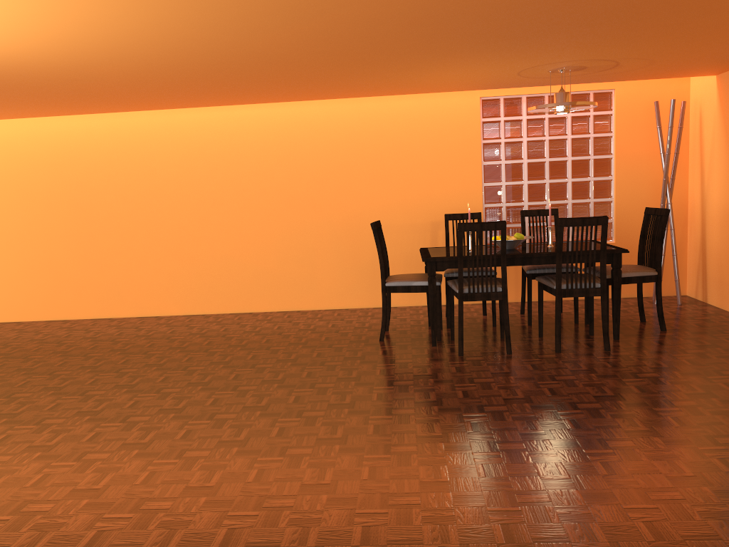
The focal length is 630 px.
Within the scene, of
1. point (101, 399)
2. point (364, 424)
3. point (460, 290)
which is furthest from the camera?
point (460, 290)

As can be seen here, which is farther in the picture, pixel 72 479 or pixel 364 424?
pixel 364 424

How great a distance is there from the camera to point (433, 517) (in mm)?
1976

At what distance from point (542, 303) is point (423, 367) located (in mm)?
1030

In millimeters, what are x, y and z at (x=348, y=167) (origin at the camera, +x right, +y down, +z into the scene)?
(-135, -895, 5310)

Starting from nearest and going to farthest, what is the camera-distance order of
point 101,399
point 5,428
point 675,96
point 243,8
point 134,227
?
point 243,8
point 5,428
point 101,399
point 675,96
point 134,227

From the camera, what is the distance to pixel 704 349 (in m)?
3.67

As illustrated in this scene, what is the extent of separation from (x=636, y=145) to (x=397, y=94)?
6.65ft

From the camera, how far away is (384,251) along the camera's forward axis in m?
4.44

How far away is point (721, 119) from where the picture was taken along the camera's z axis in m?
4.59

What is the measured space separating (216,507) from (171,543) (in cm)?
23

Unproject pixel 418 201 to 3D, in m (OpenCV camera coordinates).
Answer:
(0.45, -0.61, 5.31)

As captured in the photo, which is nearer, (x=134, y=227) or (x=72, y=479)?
(x=72, y=479)

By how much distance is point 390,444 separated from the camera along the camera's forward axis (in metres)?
2.56

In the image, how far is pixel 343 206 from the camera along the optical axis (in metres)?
5.36

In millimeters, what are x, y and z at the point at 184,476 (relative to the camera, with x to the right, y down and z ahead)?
(-673, 758, 2355)

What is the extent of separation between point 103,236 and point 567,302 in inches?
158

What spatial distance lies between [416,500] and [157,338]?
313 centimetres

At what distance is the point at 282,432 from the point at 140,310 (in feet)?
10.8

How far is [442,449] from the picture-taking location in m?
2.48

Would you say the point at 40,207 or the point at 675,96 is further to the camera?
the point at 40,207

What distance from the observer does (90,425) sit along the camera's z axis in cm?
295

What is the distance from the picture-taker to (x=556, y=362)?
11.7 ft
